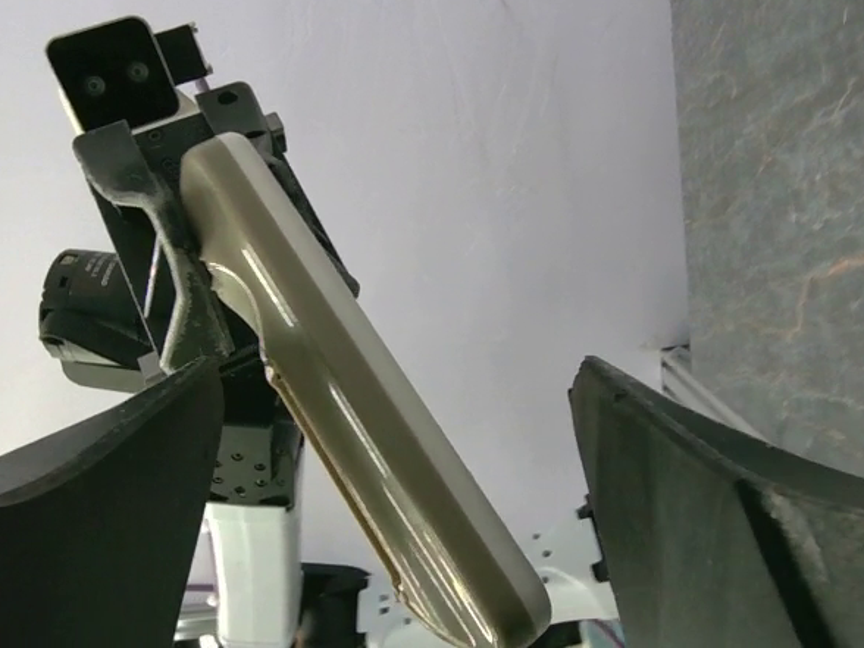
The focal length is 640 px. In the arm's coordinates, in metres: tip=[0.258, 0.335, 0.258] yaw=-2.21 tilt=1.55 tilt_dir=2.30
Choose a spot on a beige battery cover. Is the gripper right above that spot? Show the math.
Beige battery cover: pixel (451, 556)
Spot straight below the gripper: right of the picture
Error right in the picture ≈ 0.002 m
Error up in the picture ≈ 0.045 m
Picture right, in the arm's axes = (cos(yaw), sin(yaw)) = (cos(-2.21), sin(-2.21)) = (-0.597, -0.803)
Picture up, in the arm's axes = (-sin(yaw), cos(yaw)) = (0.803, -0.597)
Move = error right * picture right + error up * picture up = 0.002 * (-0.597, -0.803) + 0.045 * (0.803, -0.597) = (0.035, -0.028) m
Target = tip + move = (0.258, 0.335) + (0.035, -0.028) = (0.293, 0.307) m
Length of the move = sqrt(0.035^2 + (-0.028)^2) = 0.045 m
Lined up (within 0.02 m)? 0.045 >= 0.02, so no
